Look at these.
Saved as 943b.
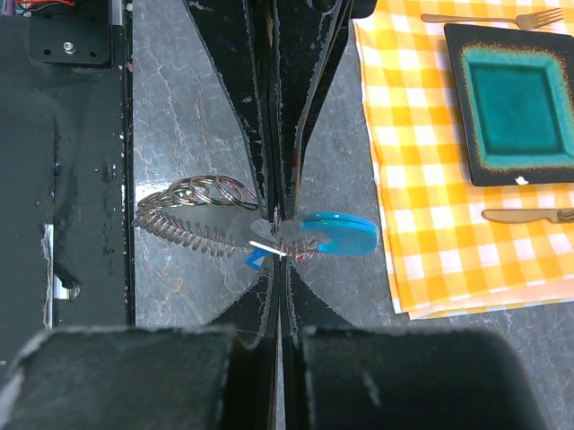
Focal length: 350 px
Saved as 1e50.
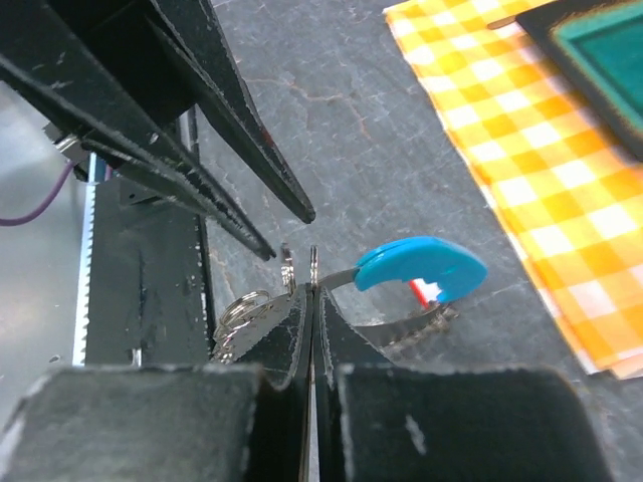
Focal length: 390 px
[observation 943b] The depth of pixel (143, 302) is 12.6 inches.
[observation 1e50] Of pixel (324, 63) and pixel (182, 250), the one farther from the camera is pixel (324, 63).
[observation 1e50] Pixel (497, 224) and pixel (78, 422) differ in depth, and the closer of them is pixel (78, 422).
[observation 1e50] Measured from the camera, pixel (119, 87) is 4.5 inches away.
